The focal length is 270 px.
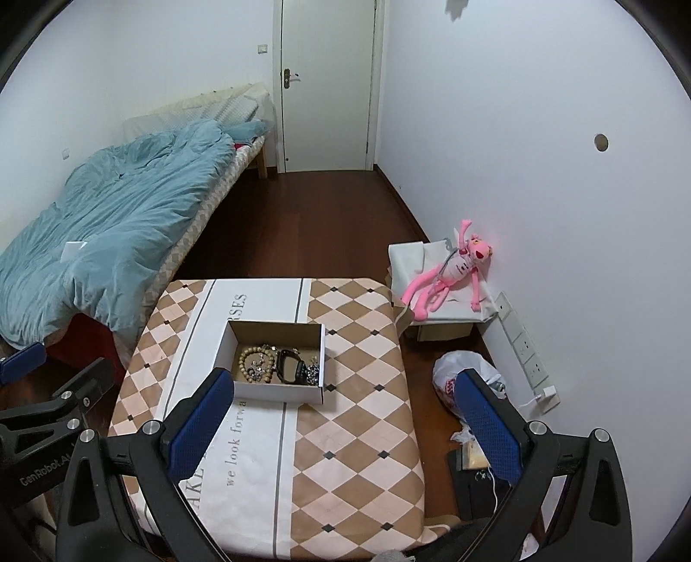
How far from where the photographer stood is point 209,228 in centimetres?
163.2

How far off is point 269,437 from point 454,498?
0.68 meters

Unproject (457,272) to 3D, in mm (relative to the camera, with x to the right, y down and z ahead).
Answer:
(428, -82, 938)

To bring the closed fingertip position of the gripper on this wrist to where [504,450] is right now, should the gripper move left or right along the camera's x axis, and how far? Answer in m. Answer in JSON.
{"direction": "right", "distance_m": 0.051}

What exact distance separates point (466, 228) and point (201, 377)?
0.97 meters

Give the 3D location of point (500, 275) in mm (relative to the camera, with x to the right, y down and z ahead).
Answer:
(557, -67, 826)

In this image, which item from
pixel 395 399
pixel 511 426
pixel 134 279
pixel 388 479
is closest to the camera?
pixel 511 426

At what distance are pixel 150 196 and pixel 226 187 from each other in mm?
485

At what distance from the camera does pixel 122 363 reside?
0.52 m

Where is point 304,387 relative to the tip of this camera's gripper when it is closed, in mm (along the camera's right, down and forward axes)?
(-57, 99, 239)

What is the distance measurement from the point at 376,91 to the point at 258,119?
106.6 cm

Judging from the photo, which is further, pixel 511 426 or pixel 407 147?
pixel 407 147

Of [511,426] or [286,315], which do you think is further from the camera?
[286,315]

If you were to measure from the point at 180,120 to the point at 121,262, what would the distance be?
203.7 centimetres

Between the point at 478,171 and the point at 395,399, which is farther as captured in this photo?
the point at 478,171

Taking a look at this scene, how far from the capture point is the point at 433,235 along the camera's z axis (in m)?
1.39

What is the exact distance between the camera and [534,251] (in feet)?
2.10

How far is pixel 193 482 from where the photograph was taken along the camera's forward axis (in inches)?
11.57

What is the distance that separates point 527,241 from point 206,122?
6.546 ft

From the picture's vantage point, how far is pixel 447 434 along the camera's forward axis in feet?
2.52

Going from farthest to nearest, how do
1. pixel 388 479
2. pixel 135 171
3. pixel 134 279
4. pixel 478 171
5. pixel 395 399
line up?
pixel 135 171, pixel 478 171, pixel 134 279, pixel 395 399, pixel 388 479

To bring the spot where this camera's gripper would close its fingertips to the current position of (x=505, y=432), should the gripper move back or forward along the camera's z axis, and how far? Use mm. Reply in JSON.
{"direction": "back", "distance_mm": 64}

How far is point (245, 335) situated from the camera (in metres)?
0.47

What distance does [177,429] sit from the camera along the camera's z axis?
0.06 m

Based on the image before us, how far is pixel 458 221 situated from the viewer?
1076mm

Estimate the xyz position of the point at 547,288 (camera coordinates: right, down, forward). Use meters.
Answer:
(0.584, -0.016, 0.597)

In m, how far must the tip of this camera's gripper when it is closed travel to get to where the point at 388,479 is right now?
0.32
